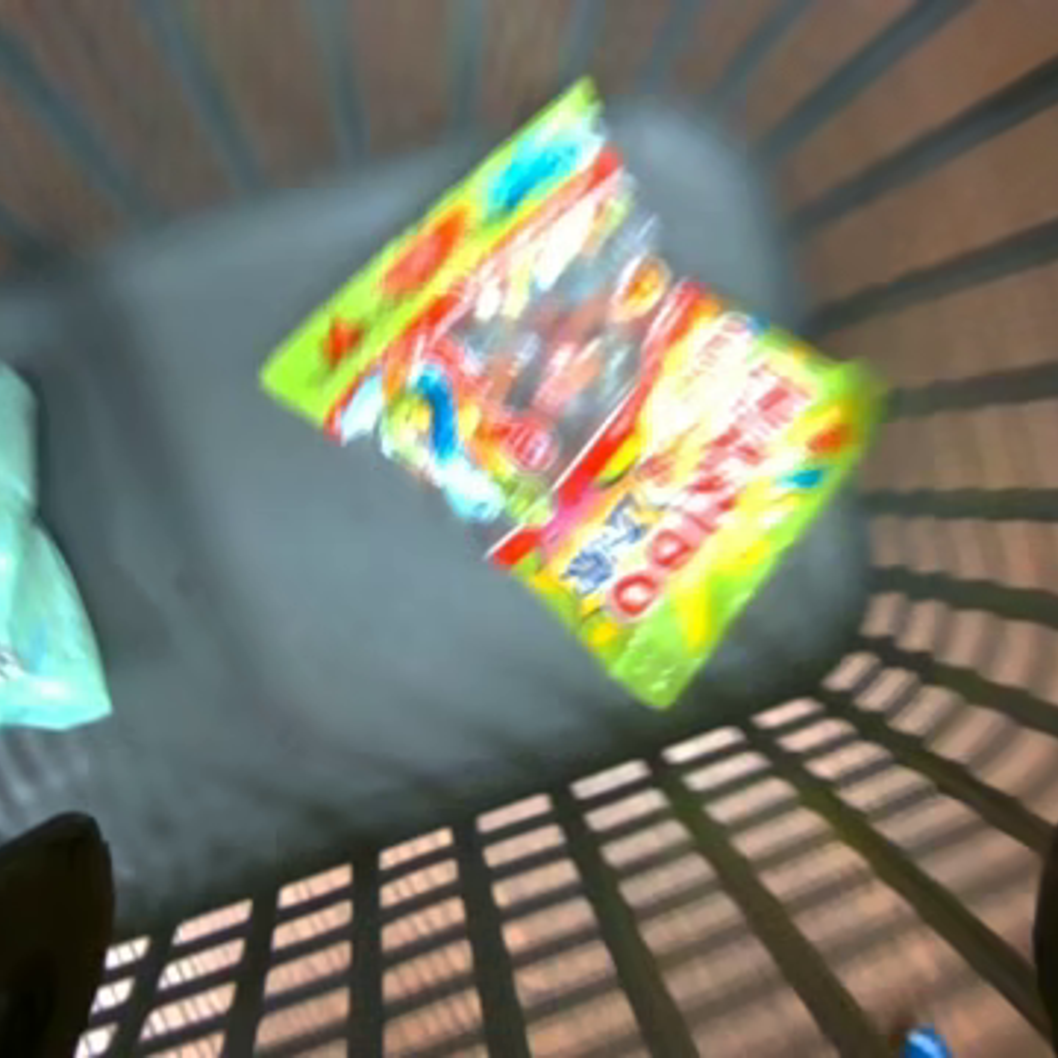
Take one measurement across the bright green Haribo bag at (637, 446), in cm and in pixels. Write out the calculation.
Actual span ≈ 18.1 cm
Endpoints: (418, 227), (765, 574)
Span in the image = sqrt((765 - 418)^2 + (574 - 227)^2) = 491 px
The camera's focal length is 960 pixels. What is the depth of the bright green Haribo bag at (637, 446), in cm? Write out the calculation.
Depth = focal length * actual span / span in the image = 960 * 18.1 / 491 = 35.4 cm
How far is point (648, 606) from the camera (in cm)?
35.5
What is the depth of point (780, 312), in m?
0.36
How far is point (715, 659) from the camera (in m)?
0.37
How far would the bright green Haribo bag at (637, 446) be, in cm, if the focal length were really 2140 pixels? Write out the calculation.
Depth = focal length * actual span / span in the image = 2140 * 18.1 / 491 = 78.9 cm
